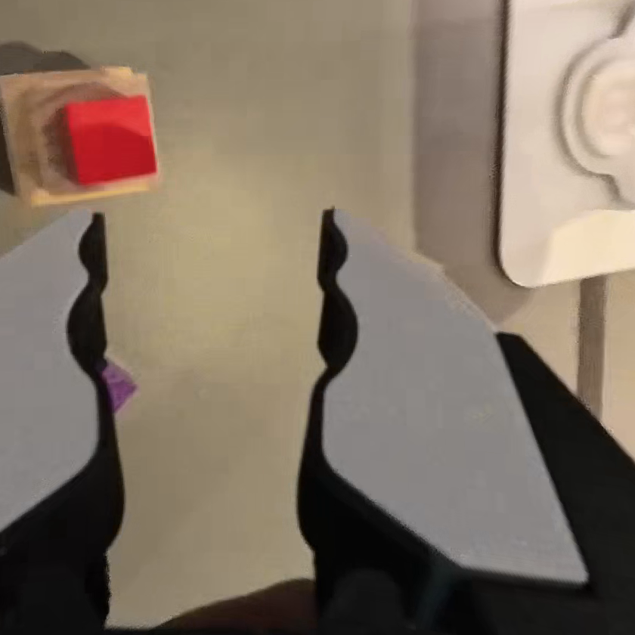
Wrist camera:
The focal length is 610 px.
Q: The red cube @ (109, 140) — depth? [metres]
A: Approximately 0.173 metres.
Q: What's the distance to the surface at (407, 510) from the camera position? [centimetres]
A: Approximately 7.2 centimetres.
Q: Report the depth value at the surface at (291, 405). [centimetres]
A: Approximately 37.1 centimetres.
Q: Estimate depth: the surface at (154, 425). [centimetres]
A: Approximately 32.9 centimetres.
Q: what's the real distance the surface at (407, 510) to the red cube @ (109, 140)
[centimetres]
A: Approximately 14.6 centimetres.
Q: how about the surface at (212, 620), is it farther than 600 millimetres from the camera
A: No.
